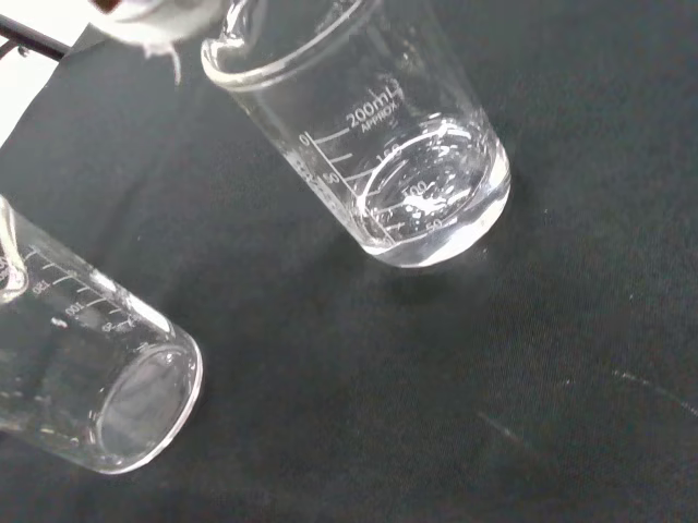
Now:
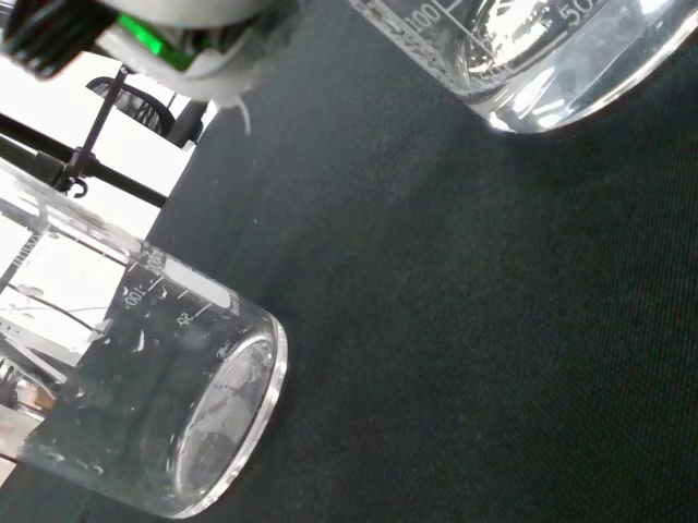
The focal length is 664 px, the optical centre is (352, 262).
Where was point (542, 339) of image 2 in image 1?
[395, 387]
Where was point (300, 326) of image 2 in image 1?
[209, 344]
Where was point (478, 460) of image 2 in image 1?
[357, 447]
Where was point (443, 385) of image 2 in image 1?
[334, 404]
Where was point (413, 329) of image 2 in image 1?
[311, 366]
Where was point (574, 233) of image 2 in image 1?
[413, 331]
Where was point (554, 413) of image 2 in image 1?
[400, 427]
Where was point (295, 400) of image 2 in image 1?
[213, 399]
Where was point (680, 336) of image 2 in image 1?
[461, 398]
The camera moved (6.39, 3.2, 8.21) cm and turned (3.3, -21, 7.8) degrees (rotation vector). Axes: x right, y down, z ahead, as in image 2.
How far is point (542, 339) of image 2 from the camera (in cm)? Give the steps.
Match in image 1: (395, 387)
Lens distortion: small
Without the rotation = (395, 387) rotated by (-3.3, 21, -7.8) degrees = (682, 417)
Parallax in x = 682 − 542 = 140 px
Pixels from centre = 682 − 352 = 330 px
Depth = (focal length × move right − pixels from centre × move ahead) ÷ parallax = (664 × 6.39 − 330 × 8.21) ÷ 140 = (4242.96 − 2709.3) ÷ 140 = 1533.66 ÷ 140 = 11.0 cm
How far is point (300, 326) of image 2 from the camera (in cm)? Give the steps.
Match in image 1: (209, 344)
Lens distortion: small
Without the rotation = (209, 344) rotated by (-3.3, 21, -7.8) degrees = (470, 385)
Parallax in x = 470 − 300 = 170 px
Pixels from centre = 470 − 352 = 118 px
Depth = (focal length × move right − pixels from centre × move ahead) ÷ parallax = (664 × 6.39 − 118 × 8.21) ÷ 170 = (4242.96 − 968.78) ÷ 170 = 3274.18 ÷ 170 = 19.3 cm
